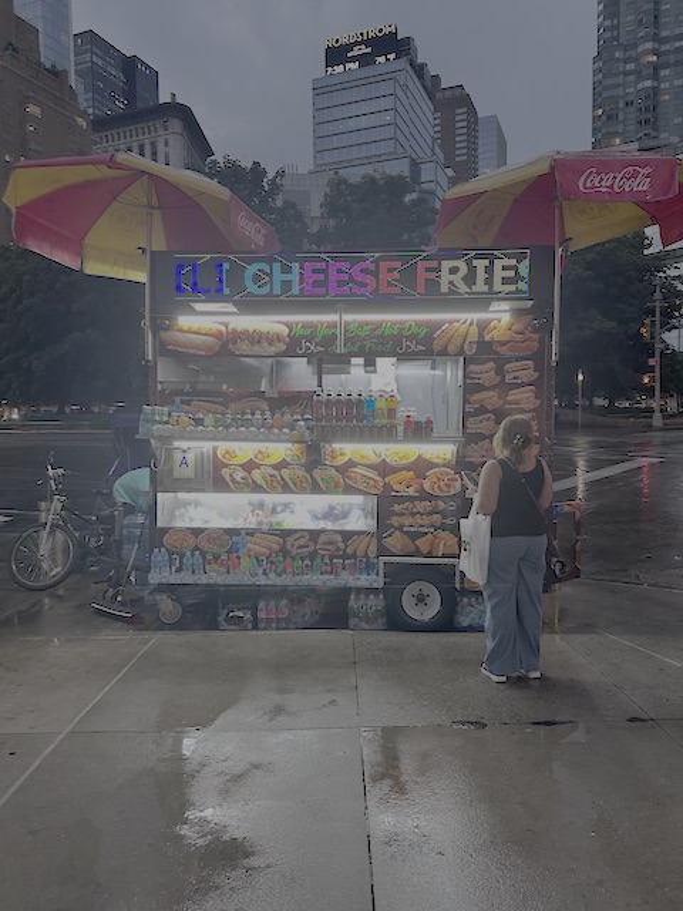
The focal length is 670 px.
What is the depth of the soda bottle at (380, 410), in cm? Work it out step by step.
Edges: (381, 392), (380, 424)
Actual span ≈ 30.0 cm
Span in pixels = √((381 - 380)² + (424 - 392)²) = 32 px
Distance = focal length × actual span / span in pixels = 670 × 30.0 / 32 = 628.1 cm
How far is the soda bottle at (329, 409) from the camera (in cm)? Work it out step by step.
Edges: (330, 391), (330, 423)
Actual span ≈ 30.4 cm
Span in pixels = 423 - 391 = 32 px
Distance = focal length × actual span / span in pixels = 670 × 30.4 / 32 = 636.5 cm
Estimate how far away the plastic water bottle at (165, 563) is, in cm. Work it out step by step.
Edges: (165, 548), (165, 578)
Actual span ≈ 28.5 cm
Span in pixels = 578 - 548 = 30 px
Distance = focal length × actual span / span in pixels = 670 × 28.5 / 30 = 636.5 cm
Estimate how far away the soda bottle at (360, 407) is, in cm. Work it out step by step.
Edges: (359, 391), (360, 423)
Actual span ≈ 30.3 cm
Span in pixels = √((360 - 359)² + (423 - 391)²) = 32 px
Distance = focal length × actual span / span in pixels = 670 × 30.3 / 32 = 634.4 cm
